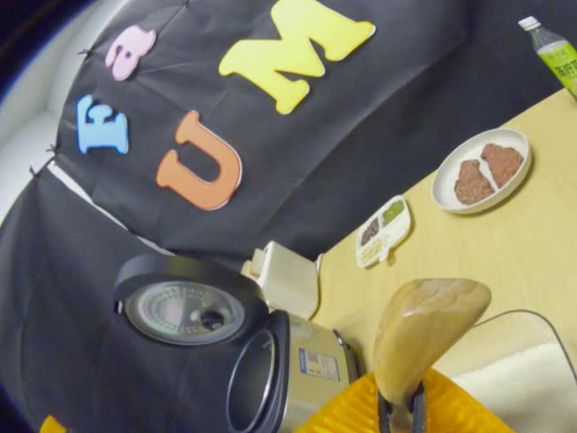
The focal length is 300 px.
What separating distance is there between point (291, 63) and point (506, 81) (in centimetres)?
53.9

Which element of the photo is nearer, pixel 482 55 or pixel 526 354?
pixel 526 354

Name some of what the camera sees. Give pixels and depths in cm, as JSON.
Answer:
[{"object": "divided dish", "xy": [380, 231], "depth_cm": 61.1}, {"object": "white box", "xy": [284, 276], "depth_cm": 67.6}, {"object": "cooker", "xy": [284, 368], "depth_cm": 30.2}, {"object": "green bottle", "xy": [568, 66], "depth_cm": 22.6}, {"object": "wooden spoon", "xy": [426, 331], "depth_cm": 7.8}]

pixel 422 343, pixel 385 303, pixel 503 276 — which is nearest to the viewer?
pixel 422 343

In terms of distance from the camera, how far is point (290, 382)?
0.948ft

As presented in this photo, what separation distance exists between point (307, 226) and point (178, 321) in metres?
0.580

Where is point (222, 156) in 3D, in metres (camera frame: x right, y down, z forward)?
(-0.214, -0.210, 0.887)

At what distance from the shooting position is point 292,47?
2.174 ft

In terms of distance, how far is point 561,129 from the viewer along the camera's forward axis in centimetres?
30.9

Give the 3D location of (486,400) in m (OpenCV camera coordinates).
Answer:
(0.173, 0.201, 0.179)

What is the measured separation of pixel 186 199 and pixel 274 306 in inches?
22.65

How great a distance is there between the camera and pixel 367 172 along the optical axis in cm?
76.8

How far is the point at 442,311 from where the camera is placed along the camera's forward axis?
75 millimetres

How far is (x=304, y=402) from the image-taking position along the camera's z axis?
274mm

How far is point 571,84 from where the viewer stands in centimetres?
24.6

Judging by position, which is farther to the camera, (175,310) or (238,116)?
(238,116)

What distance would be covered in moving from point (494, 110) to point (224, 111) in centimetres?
72.6

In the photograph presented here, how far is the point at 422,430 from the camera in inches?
2.56
